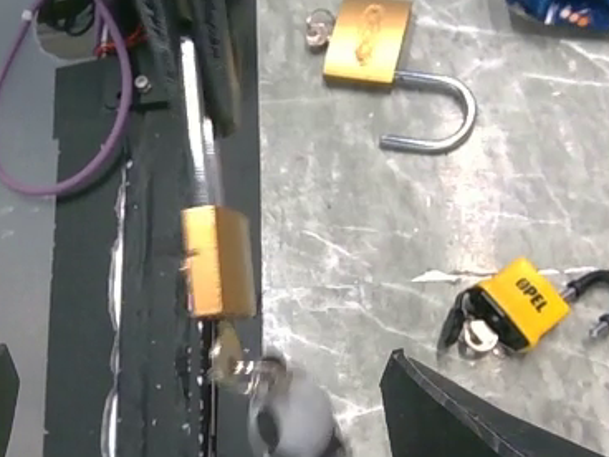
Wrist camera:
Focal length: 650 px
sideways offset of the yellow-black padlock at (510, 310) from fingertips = Right by 17.6 cm
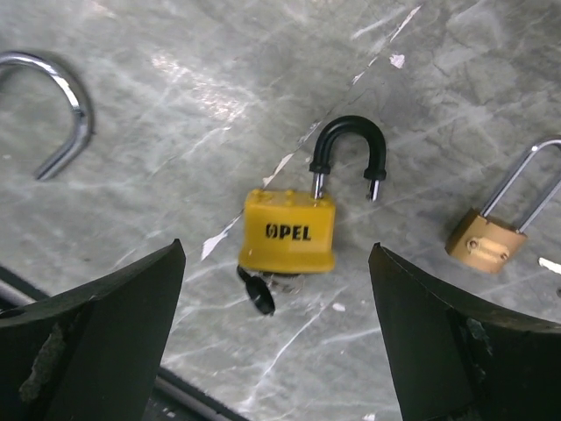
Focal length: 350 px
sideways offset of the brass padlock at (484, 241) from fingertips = Right by 10.5 cm
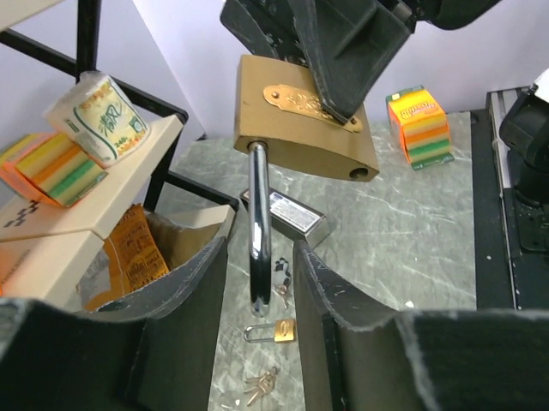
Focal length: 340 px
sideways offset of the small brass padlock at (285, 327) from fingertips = Right by 2.1 cm
